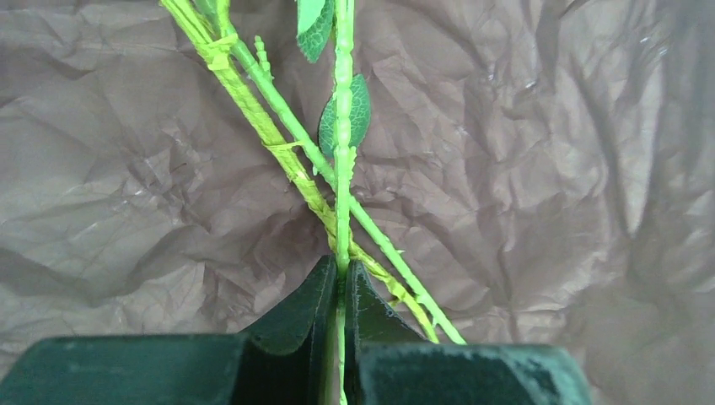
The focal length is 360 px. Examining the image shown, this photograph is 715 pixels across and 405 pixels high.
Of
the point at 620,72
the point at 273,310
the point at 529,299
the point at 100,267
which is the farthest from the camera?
the point at 529,299

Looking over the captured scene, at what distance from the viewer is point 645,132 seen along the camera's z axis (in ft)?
0.59

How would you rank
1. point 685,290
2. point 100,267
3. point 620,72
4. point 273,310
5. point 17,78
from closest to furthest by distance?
1. point 273,310
2. point 17,78
3. point 100,267
4. point 620,72
5. point 685,290

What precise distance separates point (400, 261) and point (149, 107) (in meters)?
0.11

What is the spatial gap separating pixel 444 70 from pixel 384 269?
0.09 metres

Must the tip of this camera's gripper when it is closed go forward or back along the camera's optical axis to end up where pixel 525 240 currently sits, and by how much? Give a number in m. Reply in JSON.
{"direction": "forward", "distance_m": 0.033}

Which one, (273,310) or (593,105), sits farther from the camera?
(593,105)

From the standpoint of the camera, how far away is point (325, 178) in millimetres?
135

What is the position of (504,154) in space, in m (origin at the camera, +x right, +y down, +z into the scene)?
(0.065, -0.022, 0.165)

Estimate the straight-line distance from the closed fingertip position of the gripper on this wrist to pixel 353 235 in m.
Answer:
0.01

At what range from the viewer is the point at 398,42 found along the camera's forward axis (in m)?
0.14

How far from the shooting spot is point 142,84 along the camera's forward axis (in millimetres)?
123

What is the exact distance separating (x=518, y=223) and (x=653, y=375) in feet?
0.56

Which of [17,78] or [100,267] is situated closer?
[17,78]

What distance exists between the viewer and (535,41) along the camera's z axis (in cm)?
15.3

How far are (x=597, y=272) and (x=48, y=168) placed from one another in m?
0.26

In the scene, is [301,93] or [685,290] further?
[685,290]

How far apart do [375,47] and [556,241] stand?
133 mm

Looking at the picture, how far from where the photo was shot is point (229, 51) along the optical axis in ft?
0.34

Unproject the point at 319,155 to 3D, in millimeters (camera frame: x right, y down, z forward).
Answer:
(-15, -17, 131)

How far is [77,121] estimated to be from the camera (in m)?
0.12

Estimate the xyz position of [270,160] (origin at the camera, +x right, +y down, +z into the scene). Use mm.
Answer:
(-35, -17, 141)

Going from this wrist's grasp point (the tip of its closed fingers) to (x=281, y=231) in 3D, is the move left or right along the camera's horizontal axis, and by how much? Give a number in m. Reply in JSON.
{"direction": "left", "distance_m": 0.026}

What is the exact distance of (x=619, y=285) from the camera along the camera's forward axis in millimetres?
208

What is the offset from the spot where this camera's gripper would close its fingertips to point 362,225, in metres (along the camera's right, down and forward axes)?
(0.007, -0.016, 0.001)

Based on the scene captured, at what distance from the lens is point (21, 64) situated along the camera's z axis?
11.4 centimetres
